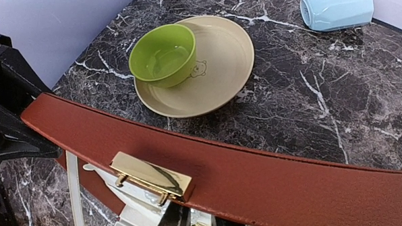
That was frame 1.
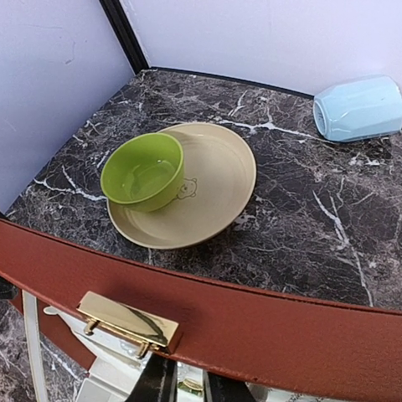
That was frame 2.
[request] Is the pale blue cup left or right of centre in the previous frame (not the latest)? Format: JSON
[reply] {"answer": "right"}
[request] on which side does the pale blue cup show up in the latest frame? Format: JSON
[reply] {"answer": "right"}
